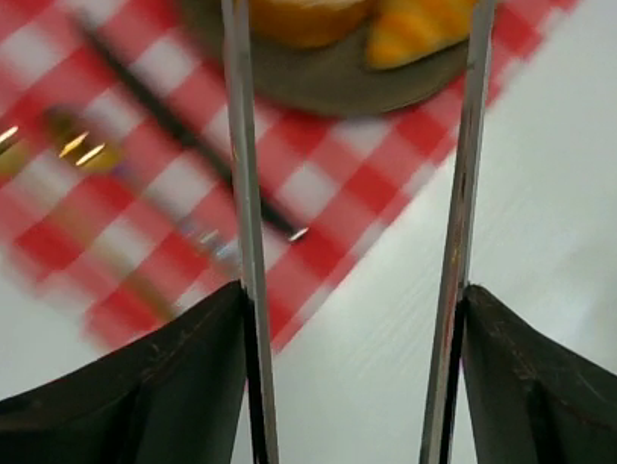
z offset point (266, 144) from point (497, 348) (centimeters): 31.4
estimated depth of point (285, 243) (centimeters): 40.6
point (243, 216) distance from lens (centimeters): 40.2
point (266, 144) distance from point (285, 243) (centimeters): 6.9
point (423, 423) depth estimate (centimeters): 39.9
est. distance point (607, 116) to point (497, 348) (centimeters): 41.0
camera depth of point (573, 220) (centimeters): 42.6
